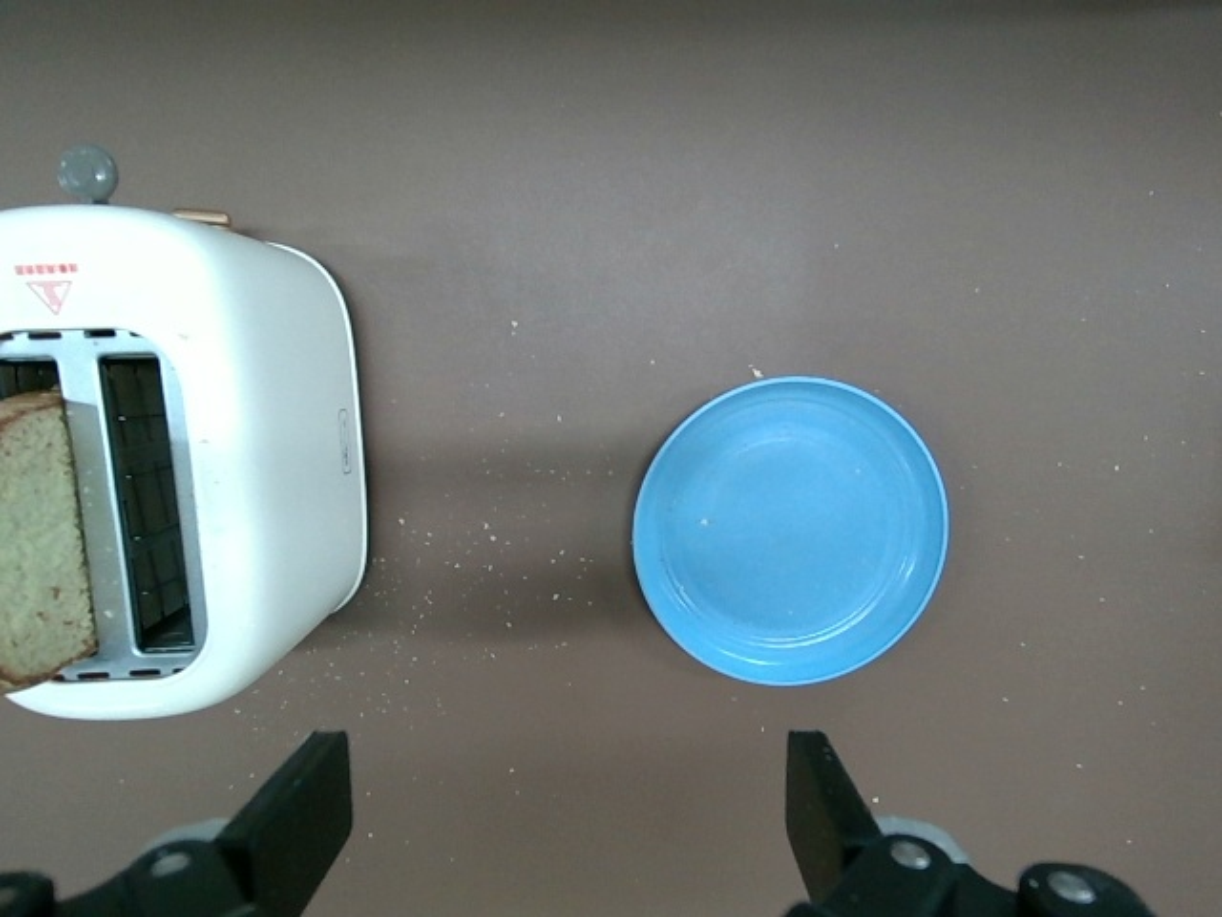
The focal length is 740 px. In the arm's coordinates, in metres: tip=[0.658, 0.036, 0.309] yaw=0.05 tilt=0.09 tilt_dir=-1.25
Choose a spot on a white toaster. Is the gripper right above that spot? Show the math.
White toaster: pixel (193, 342)
Where the gripper would land: (589, 478)
Offset right in the image ≈ -0.156 m
Offset up in the image ≈ 0.090 m
Image right, in the arm's axes = (cos(yaw), sin(yaw)) = (cos(0.05), sin(0.05)) = (0.999, 0.050)
Image up, in the arm's axes = (-sin(yaw), cos(yaw)) = (-0.050, 0.999)
Move = offset right · image right + offset up · image up = -0.156 · (0.999, 0.050) + 0.090 · (-0.050, 0.999) = (-0.160, 0.082) m
Goal = tip + move = (0.658, 0.036) + (-0.160, 0.082) = (0.498, 0.118) m
Distance to move = √((-0.160)² + 0.082²) = 0.180 m
Lined up (within 0.02 m)? 0.180 ≥ 0.02, so no
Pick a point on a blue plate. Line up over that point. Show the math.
Blue plate: pixel (791, 526)
Where the gripper would land: (589, 478)
Offset right in the image ≈ 0.129 m
Offset up in the image ≈ -0.035 m
Image right, in the arm's axes = (cos(yaw), sin(yaw)) = (cos(0.05), sin(0.05)) = (0.999, 0.050)
Image up, in the arm's axes = (-sin(yaw), cos(yaw)) = (-0.050, 0.999)
Move = offset right · image right + offset up · image up = 0.129 · (0.999, 0.050) + (-0.035) · (-0.050, 0.999) = (0.131, -0.029) m
Goal = tip + move = (0.658, 0.036) + (0.131, -0.029) = (0.789, 0.007) m
Distance to move = √(0.131² + (-0.029)²) = 0.134 m
Lined up already (within 0.02 m)? 0.134 ≥ 0.02, so no
